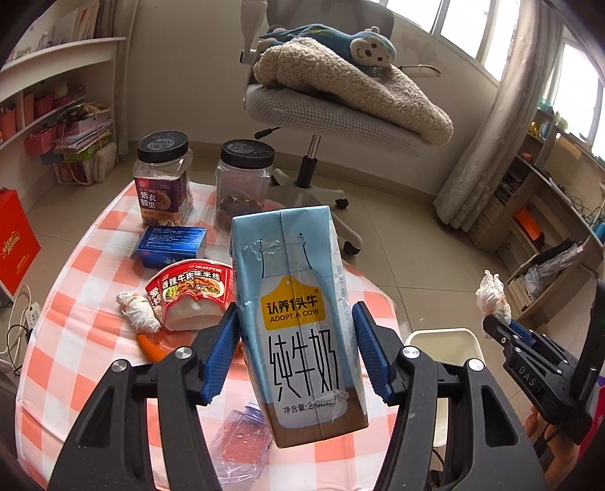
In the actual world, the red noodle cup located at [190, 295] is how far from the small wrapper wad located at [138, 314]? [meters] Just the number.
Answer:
0.089
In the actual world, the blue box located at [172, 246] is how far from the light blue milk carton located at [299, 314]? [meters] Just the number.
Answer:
0.298
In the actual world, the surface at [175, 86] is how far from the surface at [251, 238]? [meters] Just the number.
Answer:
1.280
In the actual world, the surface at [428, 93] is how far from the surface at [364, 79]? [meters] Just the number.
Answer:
0.969
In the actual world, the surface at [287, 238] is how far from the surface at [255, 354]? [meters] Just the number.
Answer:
0.055
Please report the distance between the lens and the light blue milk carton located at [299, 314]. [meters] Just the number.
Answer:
0.099
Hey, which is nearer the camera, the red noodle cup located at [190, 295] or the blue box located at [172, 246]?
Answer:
red noodle cup
